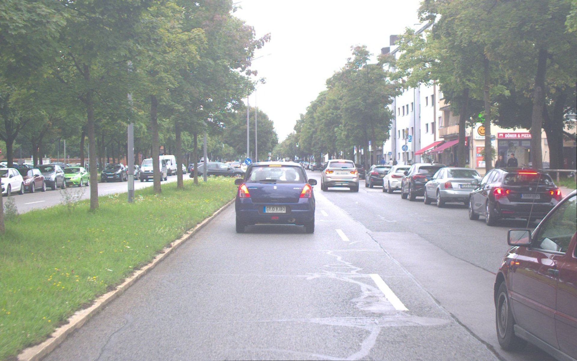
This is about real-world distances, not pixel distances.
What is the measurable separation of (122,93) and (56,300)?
47.9ft

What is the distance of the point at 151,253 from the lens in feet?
47.8

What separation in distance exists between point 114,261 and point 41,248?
2015 mm

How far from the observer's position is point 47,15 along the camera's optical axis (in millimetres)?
13570

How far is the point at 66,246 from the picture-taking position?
14.9 m

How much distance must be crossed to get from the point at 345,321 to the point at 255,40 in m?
25.3

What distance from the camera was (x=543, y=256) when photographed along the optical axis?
22.8 ft

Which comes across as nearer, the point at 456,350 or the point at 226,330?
the point at 456,350

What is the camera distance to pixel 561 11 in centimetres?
2396

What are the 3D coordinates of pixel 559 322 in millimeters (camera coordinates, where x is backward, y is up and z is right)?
(-6693, -937, 1776)

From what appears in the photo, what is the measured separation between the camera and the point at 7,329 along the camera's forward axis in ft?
25.6

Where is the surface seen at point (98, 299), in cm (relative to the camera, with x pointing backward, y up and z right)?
(-1016, -120, -186)

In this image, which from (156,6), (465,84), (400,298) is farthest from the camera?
(465,84)

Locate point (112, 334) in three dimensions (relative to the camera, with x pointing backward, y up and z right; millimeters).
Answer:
(-8994, -1370, -1518)

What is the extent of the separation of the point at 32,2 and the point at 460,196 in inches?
879

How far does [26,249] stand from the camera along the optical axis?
14330 millimetres

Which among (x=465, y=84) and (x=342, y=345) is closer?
(x=342, y=345)

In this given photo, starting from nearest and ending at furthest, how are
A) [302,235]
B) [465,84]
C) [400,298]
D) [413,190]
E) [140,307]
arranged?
[140,307], [400,298], [302,235], [413,190], [465,84]

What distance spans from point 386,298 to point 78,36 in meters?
7.04

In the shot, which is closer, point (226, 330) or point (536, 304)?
point (536, 304)

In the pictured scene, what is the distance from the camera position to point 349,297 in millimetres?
11384

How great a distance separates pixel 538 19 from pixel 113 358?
19.4 metres

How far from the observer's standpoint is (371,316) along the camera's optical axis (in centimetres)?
995
